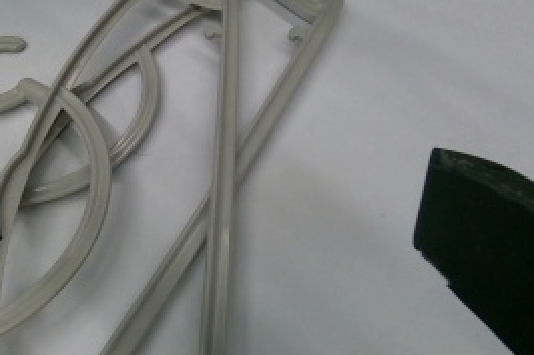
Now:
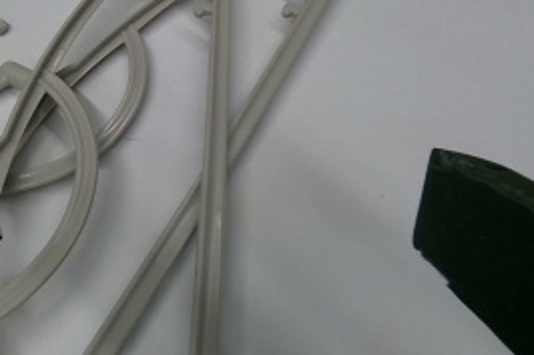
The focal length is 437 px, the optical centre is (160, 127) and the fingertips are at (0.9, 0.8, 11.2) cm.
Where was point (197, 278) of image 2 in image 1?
[206, 290]
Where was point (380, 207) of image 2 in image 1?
[381, 225]
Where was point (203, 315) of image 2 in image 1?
[211, 326]
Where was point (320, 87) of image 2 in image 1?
[324, 108]
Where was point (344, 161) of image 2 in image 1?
[347, 179]
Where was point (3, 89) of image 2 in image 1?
[19, 104]
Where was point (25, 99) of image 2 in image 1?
[42, 115]
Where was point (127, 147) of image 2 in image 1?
[139, 163]
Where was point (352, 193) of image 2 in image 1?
[355, 210]
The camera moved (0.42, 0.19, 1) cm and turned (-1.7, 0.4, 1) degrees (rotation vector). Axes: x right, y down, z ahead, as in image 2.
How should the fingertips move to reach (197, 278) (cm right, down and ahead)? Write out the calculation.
Match in image 1: (206, 290)
Lens distortion: small
Without the rotation = (206, 290) rotated by (1.7, -0.4, -1) degrees = (205, 274)
Parallax in x = 205 − 197 = 8 px, too small to triangulate
Depth ≈ 17.7 cm
Right of the camera = (x − centre x) × depth ÷ focal length = (197 − 160) × 17.7 ÷ 437 = 1.5 cm
Down from the camera = (y − centre y) × depth ÷ focal length = (278 − 127) × 17.7 ÷ 437 = 6.1 cm
Offset = (right, down, depth) − fingertips = (1.5, 6.1, 17.7) − (0.9, 0.8, 11.2) = (0.6, 5.3, 6.5) cm
Is that point where the fingertips would close? no
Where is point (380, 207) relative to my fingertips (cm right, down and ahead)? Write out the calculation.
Match in image 1: (381, 225)
Lens distortion: small
Without the rotation = (381, 225) rotated by (1.7, -0.4, -1) degrees = (377, 207)
Parallax in x = 377 − 380 = -3 px, too small to triangulate
Depth ≈ 19.4 cm
Right of the camera = (x − centre x) × depth ÷ focal length = (380 − 160) × 19.4 ÷ 437 = 9.8 cm
Down from the camera = (y − centre y) × depth ÷ focal length = (207 − 127) × 19.4 ÷ 437 = 3.6 cm
Offset = (right, down, depth) − fingertips = (9.8, 3.6, 19.4) − (0.9, 0.8, 11.2) = (8.9, 2.8, 8.2) cm
Is that point where the fingertips would close? no
